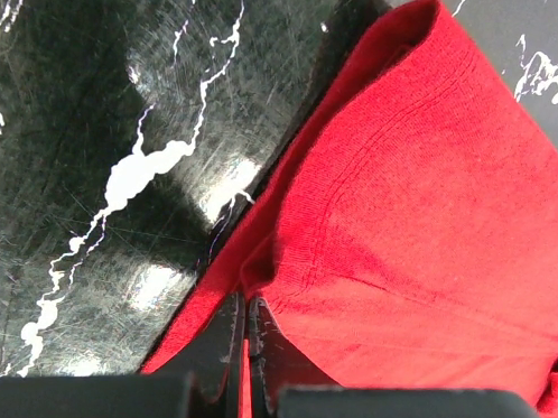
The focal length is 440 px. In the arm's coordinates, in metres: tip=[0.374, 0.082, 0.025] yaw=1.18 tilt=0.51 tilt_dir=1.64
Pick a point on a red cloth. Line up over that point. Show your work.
Red cloth: pixel (422, 245)
Going straight down, the gripper lands at: (236, 289)
Offset right in the image ≈ 0.088 m
Offset up in the image ≈ -0.006 m (measured in the arm's xy plane; from this camera angle, the point appears above the landing spot)
Image right, in the arm's axes = (cos(yaw), sin(yaw)) = (cos(1.18), sin(1.18)) = (0.381, 0.925)
Image up, in the arm's axes = (-sin(yaw), cos(yaw)) = (-0.925, 0.381)
Move = offset right · image right + offset up · image up = 0.088 · (0.381, 0.925) + (-0.006) · (-0.925, 0.381) = (0.039, 0.079) m
New position = tip + move = (0.374, 0.082) + (0.039, 0.079) = (0.413, 0.161) m
Length of the move = √(0.039² + 0.079²) = 0.088 m
Lined up already (within 0.02 m)? 0.088 ≥ 0.02, so no
